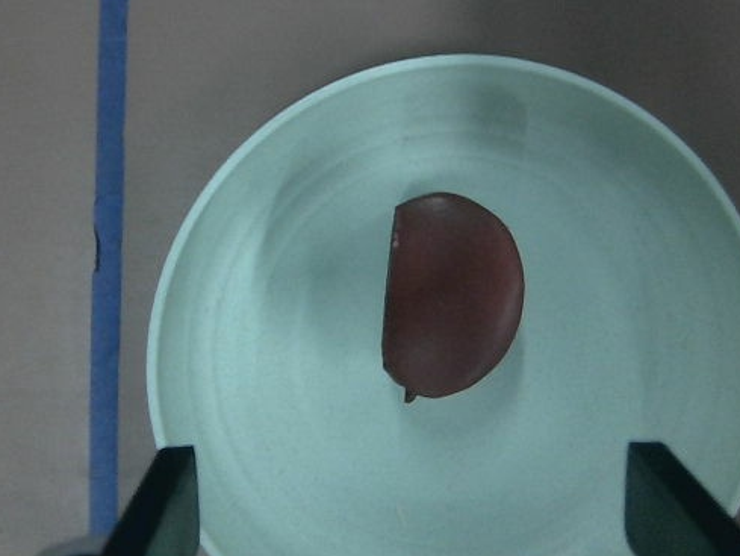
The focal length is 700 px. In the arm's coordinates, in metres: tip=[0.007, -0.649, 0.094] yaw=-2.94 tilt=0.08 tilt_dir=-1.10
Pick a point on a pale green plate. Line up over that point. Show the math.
Pale green plate: at (288, 299)
Going straight down, the gripper lands at: (397, 395)
Error right in the image ≈ -0.036 m
Error up in the image ≈ 0.025 m
Image right, in the arm's axes = (cos(yaw), sin(yaw)) = (cos(-2.94), sin(-2.94)) = (-0.980, -0.200)
Image up, in the arm's axes = (-sin(yaw), cos(yaw)) = (0.200, -0.980)
Move = error right × image right + error up × image up = -0.036 × (-0.980, -0.200) + 0.025 × (0.200, -0.980) = (0.040, -0.017) m
Target = tip + move = (0.007, -0.649) + (0.040, -0.017) = (0.047, -0.666) m
Length of the move = √(0.040² + (-0.017)²) = 0.043 m
Lined up before the move (within 0.02 m)? 0.043 ≥ 0.02, so no
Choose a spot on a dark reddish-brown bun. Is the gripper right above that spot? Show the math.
Dark reddish-brown bun: at (451, 294)
Going straight down, the gripper lands at: (397, 395)
Error right in the image ≈ 0.017 m
Error up in the image ≈ 0.031 m
Image right, in the arm's axes = (cos(yaw), sin(yaw)) = (cos(-2.94), sin(-2.94)) = (-0.980, -0.200)
Image up, in the arm's axes = (-sin(yaw), cos(yaw)) = (0.200, -0.980)
Move = error right × image right + error up × image up = 0.017 × (-0.980, -0.200) + 0.031 × (0.200, -0.980) = (-0.010, -0.034) m
Target = tip + move = (0.007, -0.649) + (-0.010, -0.034) = (-0.003, -0.683) m
Length of the move = √((-0.010)² + (-0.034)²) = 0.035 m
Lined up (within 0.02 m)? 0.035 ≥ 0.02, so no
